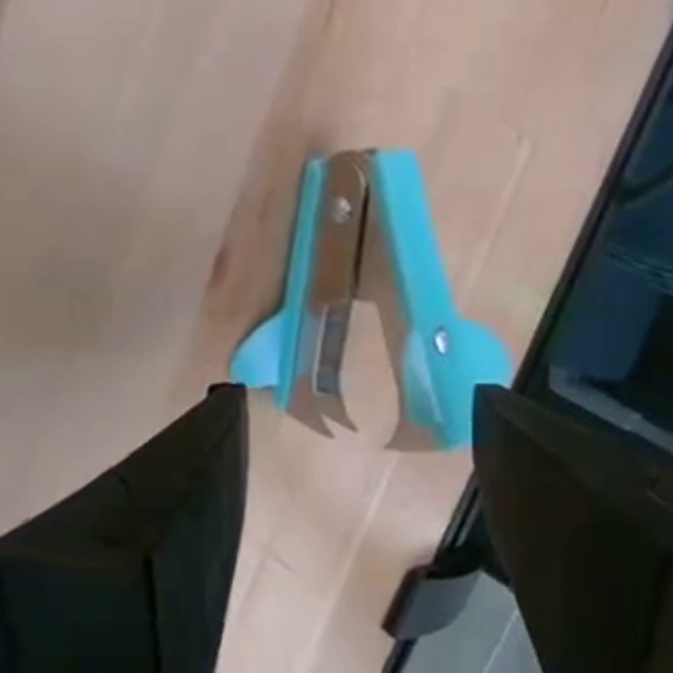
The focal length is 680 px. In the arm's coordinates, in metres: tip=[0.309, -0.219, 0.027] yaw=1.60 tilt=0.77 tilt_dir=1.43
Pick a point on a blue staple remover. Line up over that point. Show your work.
Blue staple remover: at (414, 261)
Spot straight below the gripper: (240, 349)
Offset right in the image ≈ 0.015 m
Offset up in the image ≈ 0.023 m
Image right, in the arm's axes = (cos(yaw), sin(yaw)) = (cos(1.60), sin(1.60)) = (-0.029, 1.000)
Image up, in the arm's axes = (-sin(yaw), cos(yaw)) = (-1.000, -0.029)
Move = offset right × image right + offset up × image up = 0.015 × (-0.029, 1.000) + 0.023 × (-1.000, -0.029) = (-0.023, 0.014) m
New position = tip + move = (0.309, -0.219) + (-0.023, 0.014) = (0.286, -0.205) m
Length of the move = √((-0.023)² + 0.014²) = 0.027 m
Lined up already (within 0.02 m)? 0.027 ≥ 0.02, so no
